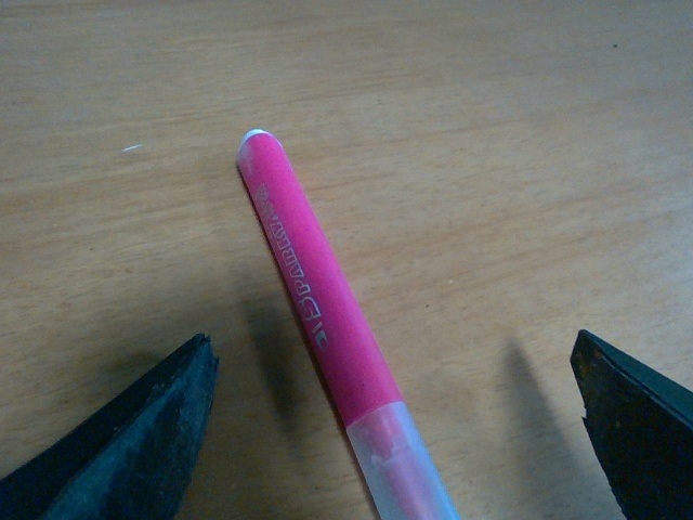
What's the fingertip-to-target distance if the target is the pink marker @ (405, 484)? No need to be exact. Roughly 3 cm.
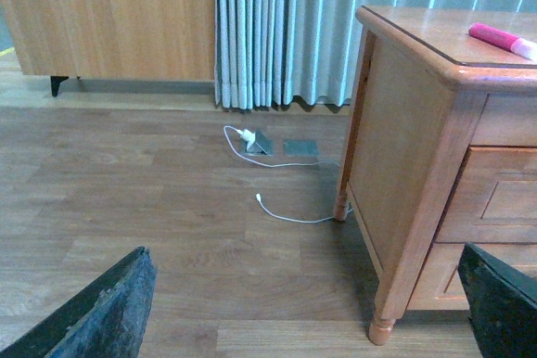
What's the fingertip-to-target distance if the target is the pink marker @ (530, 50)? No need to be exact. Roughly 43 cm.
